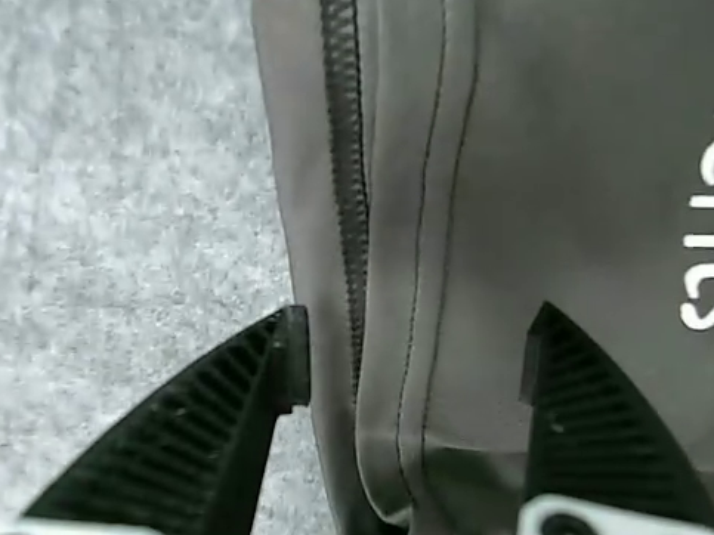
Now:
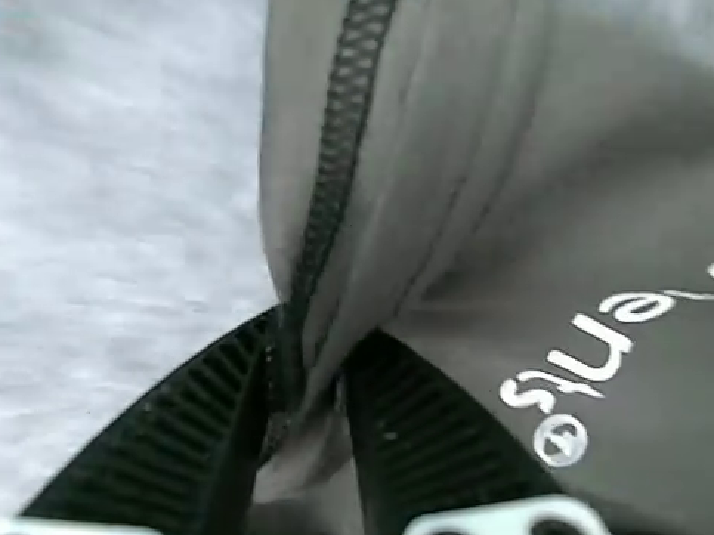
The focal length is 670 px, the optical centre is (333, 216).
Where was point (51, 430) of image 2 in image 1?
out of view
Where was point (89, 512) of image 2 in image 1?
on the gripper
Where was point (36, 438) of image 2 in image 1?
out of view
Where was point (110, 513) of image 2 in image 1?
on the gripper
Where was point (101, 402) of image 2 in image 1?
out of view
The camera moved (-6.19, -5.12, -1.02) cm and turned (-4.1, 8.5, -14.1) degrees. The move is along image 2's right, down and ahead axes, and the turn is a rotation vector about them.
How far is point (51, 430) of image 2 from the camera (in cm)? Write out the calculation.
In image 1: out of view, so can't triangulate
Estimated depth ≈ 16.1 cm
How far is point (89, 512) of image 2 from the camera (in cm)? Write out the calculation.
In image 1: it moves with the camera, so can't triangulate
Estimated depth ≈ 8.1 cm
